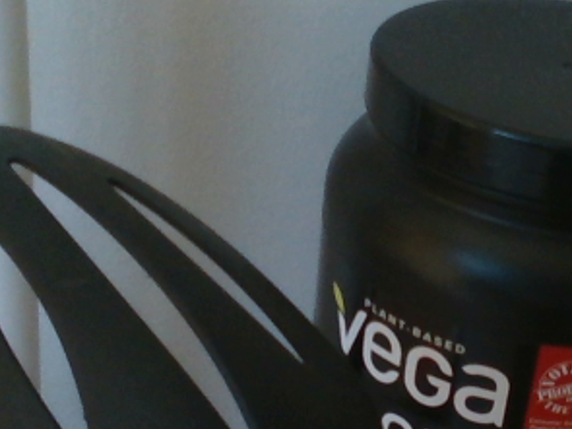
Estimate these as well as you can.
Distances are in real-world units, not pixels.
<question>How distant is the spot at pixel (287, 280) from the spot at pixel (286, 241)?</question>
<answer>1.8 cm.</answer>
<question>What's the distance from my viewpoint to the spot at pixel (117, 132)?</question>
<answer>42.6 cm.</answer>
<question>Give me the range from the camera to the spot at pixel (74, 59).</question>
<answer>41.0 cm.</answer>
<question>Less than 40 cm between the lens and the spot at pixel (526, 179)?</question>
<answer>Yep.</answer>
